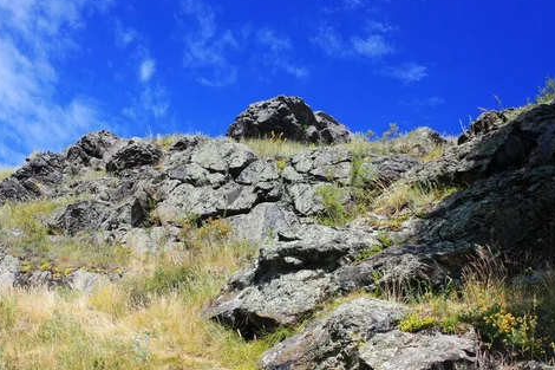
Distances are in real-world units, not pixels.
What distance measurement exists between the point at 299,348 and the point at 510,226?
3.07m

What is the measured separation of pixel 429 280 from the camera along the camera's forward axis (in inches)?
213

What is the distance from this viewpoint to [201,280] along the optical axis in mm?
7567

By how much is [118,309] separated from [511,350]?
515 cm

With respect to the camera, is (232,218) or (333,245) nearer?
(333,245)

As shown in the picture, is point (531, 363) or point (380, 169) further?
point (380, 169)

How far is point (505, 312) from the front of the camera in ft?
14.8

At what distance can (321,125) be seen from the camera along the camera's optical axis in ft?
66.0

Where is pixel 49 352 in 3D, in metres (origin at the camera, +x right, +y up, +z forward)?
(-2.62, -1.92, 5.29)

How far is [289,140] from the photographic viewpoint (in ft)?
57.3

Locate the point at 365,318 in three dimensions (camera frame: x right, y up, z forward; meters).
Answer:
(0.85, -1.29, 4.62)

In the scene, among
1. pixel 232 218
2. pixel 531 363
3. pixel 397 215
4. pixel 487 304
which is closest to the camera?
pixel 531 363

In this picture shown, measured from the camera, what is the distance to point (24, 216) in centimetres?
1352

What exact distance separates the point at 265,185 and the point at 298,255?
194 inches

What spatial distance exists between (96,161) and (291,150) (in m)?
10.2

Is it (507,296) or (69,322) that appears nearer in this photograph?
(507,296)

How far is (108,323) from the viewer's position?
6.08 metres

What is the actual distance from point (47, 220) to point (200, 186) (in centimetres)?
459

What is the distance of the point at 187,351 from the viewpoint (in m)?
5.59

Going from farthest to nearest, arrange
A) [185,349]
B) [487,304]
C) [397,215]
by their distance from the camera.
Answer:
[397,215]
[185,349]
[487,304]

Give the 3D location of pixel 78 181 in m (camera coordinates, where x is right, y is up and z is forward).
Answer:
(-7.61, 0.13, 17.77)

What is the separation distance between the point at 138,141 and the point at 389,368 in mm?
15917

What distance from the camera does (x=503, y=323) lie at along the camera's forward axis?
419cm
